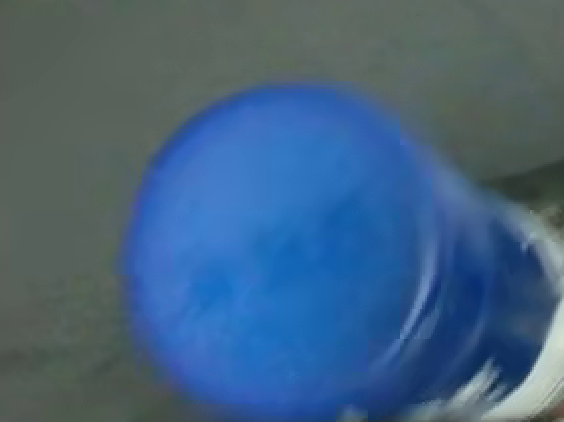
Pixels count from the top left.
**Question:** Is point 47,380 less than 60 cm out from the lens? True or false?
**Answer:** true

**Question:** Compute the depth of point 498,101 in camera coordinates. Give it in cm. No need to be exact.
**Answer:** 52 cm or so.

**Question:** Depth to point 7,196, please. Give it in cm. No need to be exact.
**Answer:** Estimated at 45 cm.

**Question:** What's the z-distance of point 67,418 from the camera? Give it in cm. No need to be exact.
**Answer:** 44 cm from the camera.

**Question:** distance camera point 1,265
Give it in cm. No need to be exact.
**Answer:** Depth: 44 cm.

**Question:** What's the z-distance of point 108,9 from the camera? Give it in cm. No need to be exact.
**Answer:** About 48 cm from the camera.

